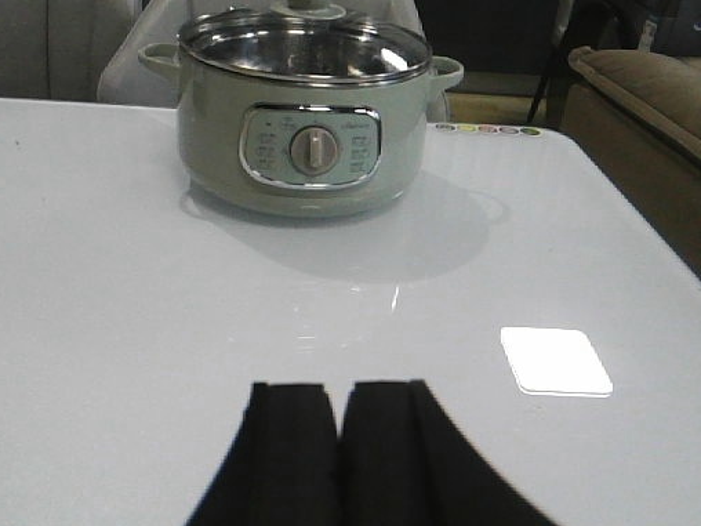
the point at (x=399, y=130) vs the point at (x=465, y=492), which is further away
the point at (x=399, y=130)
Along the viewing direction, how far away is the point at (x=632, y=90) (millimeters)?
1431 mm
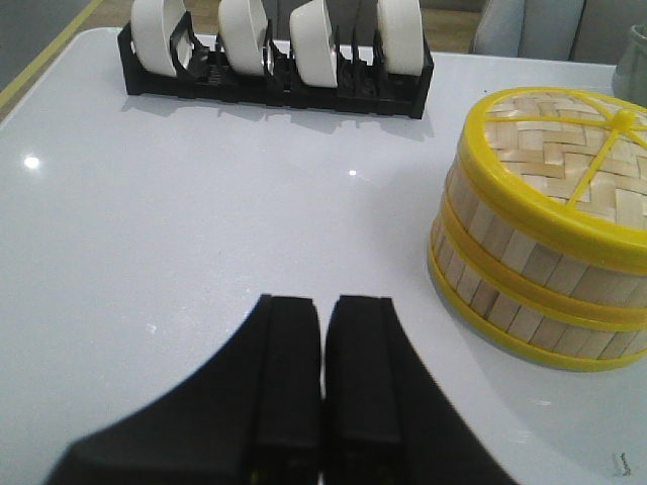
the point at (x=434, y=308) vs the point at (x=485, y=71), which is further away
the point at (x=485, y=71)
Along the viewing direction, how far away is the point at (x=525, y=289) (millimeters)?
375 mm
